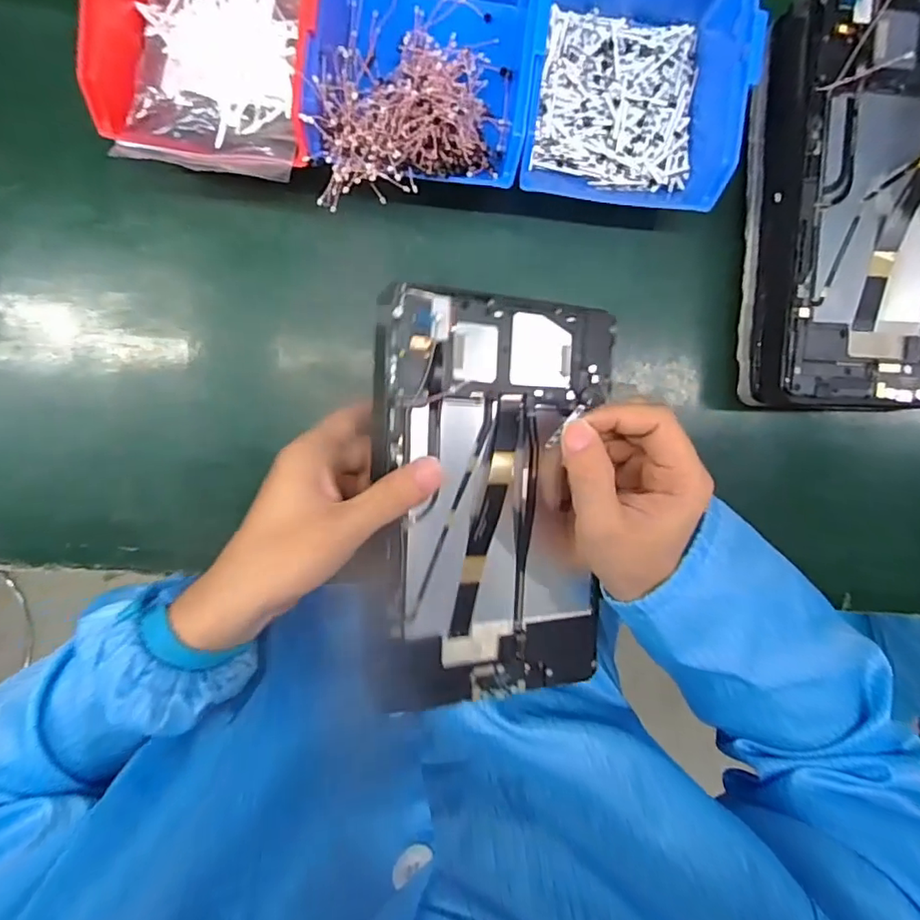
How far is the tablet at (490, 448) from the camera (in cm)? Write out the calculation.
Endpoints: (492, 293), (473, 701)
Actual size ≈ 24.7 cm
Apparent size = √((492 - 473)² + (701 - 293)²) = 408 px
Focal length ≈ 550 px
Depth = focal length × actual size / apparent size = 550 × 24.7 / 408 = 33.3 cm
